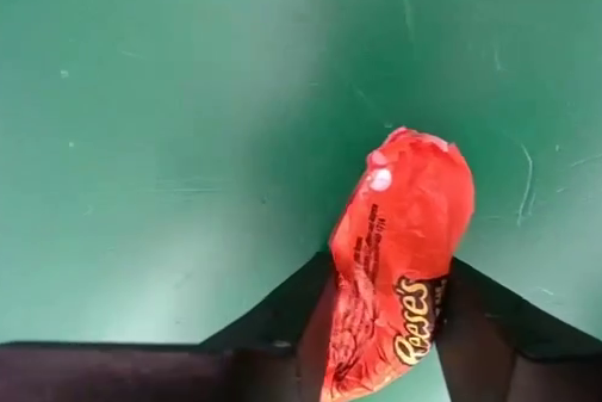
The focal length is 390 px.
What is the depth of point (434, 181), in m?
0.08
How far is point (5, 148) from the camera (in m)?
0.10
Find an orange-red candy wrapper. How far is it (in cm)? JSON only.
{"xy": [402, 227], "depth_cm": 8.6}
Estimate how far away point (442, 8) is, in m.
0.08
